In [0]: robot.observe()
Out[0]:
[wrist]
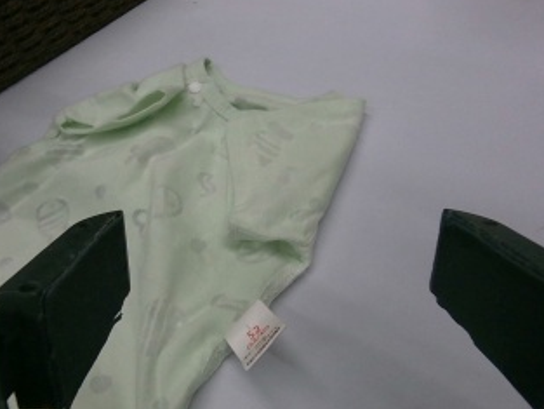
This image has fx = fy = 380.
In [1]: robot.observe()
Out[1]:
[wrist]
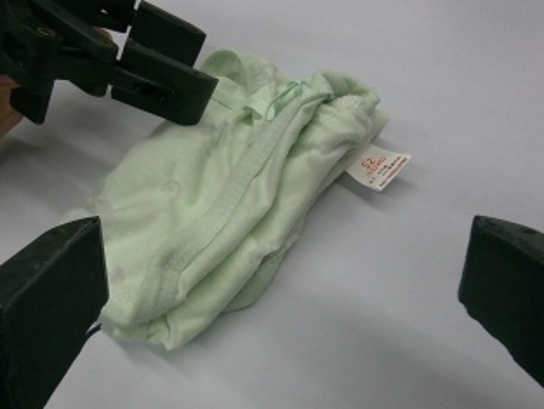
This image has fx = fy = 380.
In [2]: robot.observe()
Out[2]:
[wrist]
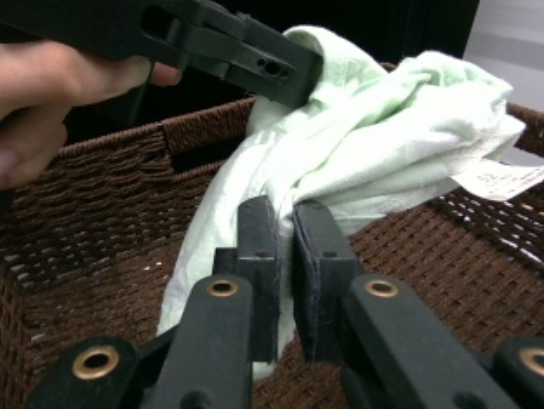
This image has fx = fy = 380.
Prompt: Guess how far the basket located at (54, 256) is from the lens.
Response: 28.8cm

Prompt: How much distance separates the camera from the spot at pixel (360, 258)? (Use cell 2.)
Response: 32.4cm

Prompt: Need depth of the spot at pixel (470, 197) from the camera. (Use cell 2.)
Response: 34.5cm

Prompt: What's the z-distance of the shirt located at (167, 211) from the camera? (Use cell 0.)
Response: 20.3cm

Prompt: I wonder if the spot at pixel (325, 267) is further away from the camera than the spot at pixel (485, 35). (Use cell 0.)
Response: no

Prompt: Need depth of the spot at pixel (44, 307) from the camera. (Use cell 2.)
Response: 27.7cm

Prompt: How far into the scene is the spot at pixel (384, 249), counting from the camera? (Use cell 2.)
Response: 33.1cm

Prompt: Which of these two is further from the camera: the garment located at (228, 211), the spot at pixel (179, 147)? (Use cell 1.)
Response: the spot at pixel (179, 147)

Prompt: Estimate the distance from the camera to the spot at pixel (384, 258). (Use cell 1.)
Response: 14.6cm

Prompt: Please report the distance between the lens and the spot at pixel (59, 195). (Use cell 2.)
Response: 26.5cm

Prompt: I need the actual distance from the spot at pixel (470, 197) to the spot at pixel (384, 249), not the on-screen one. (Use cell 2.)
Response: 9.1cm

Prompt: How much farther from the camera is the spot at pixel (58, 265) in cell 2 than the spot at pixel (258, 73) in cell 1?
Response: 9.9cm

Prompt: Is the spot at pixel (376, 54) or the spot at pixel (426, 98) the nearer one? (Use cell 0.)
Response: the spot at pixel (426, 98)

